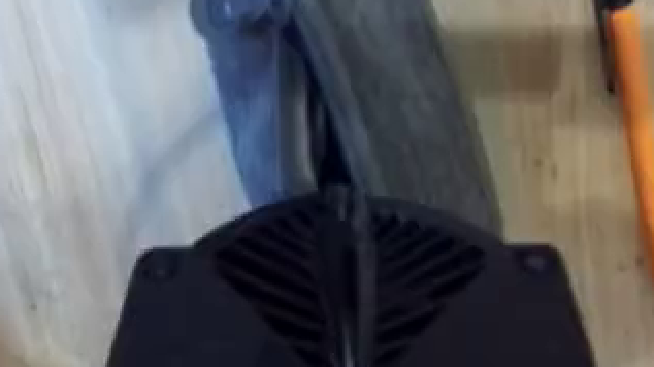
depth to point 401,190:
22.1 cm
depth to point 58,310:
34.5 cm
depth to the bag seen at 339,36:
21.1 cm
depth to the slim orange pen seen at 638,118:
28.6 cm
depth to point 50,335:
34.8 cm
